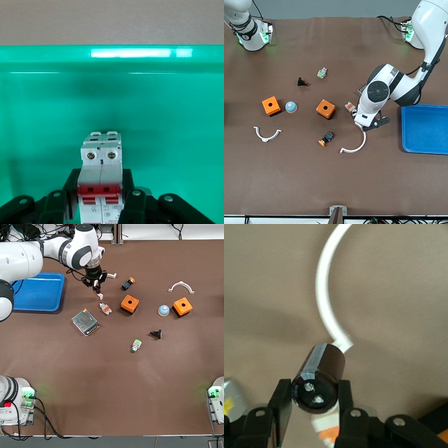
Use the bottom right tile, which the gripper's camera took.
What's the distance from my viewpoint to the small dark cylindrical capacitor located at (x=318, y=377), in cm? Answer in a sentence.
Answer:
The depth of the small dark cylindrical capacitor located at (x=318, y=377) is 14.4 centimetres.
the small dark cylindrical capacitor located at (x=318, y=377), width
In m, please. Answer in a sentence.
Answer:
The small dark cylindrical capacitor located at (x=318, y=377) has a width of 0.024 metres.
